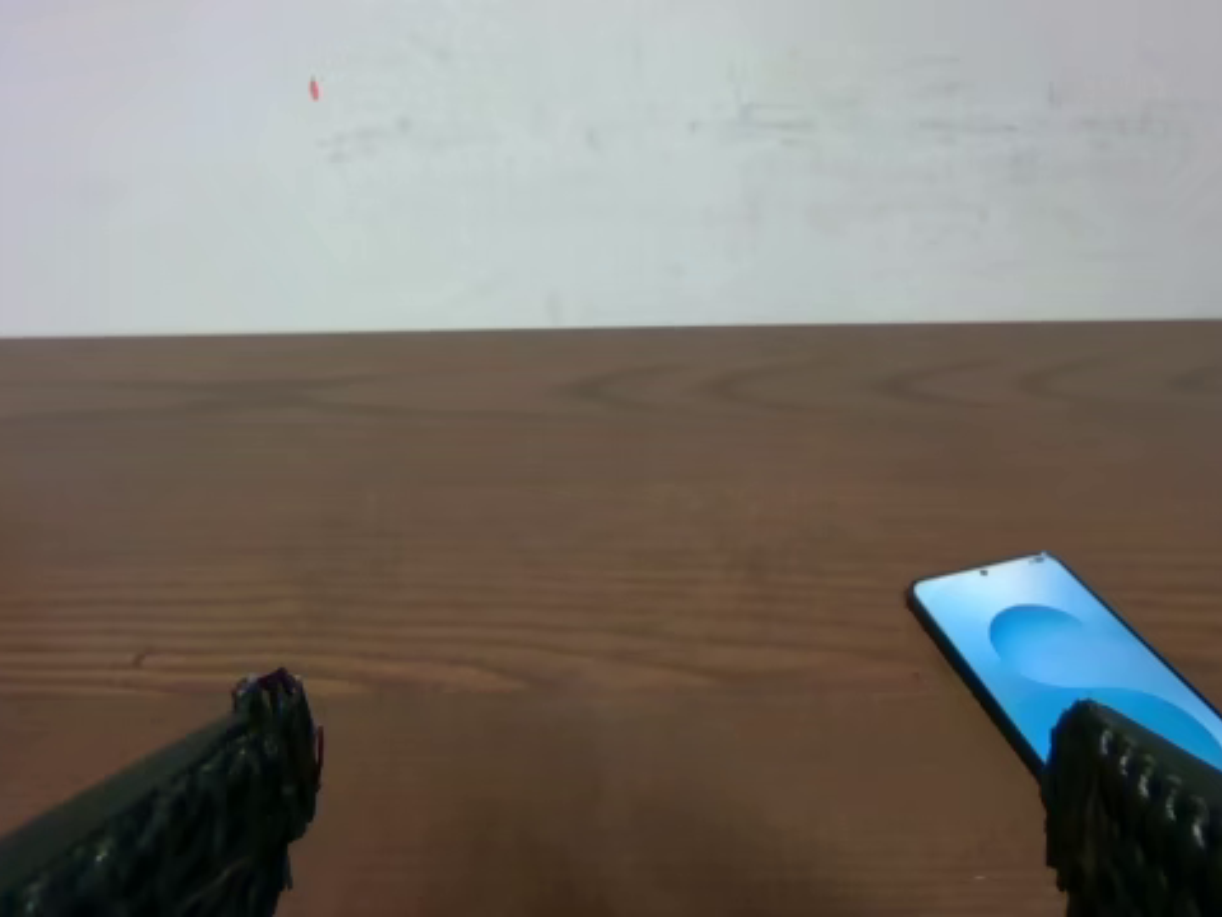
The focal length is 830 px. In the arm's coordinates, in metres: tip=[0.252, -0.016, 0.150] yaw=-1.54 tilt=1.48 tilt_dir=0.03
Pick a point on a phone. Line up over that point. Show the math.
Phone: pixel (1039, 645)
Spot straight below the gripper: below the image
Offset right in the image ≈ 0.143 m
Offset up in the image ≈ 0.179 m
Image right, in the arm's axes = (cos(yaw), sin(yaw)) = (cos(-1.54), sin(-1.54)) = (0.031, -1.000)
Image up, in the arm's axes = (-sin(yaw), cos(yaw)) = (1.000, 0.031)
Move = offset right × image right + offset up × image up = 0.143 × (0.031, -1.000) + 0.179 × (1.000, 0.031) = (0.183, -0.137) m
Goal = tip + move = (0.252, -0.016) + (0.183, -0.137) = (0.435, -0.153) m
Distance to move = √(0.183² + (-0.137)²) = 0.229 m
Lined up before moving (within 0.02 m)? 0.229 ≥ 0.02, so no
